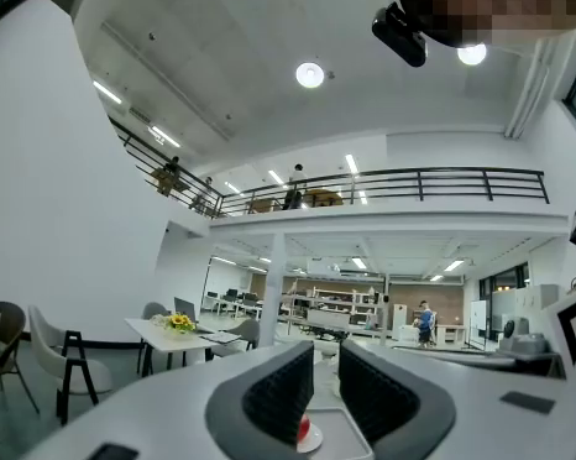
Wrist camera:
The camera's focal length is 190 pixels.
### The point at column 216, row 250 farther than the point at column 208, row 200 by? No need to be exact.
1.3 m.

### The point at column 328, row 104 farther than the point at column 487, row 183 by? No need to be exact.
1.9 m.

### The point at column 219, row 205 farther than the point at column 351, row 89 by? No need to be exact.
1.8 m.

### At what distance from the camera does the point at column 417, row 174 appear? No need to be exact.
3.0 m.

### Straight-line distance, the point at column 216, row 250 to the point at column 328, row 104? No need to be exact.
5.5 m.

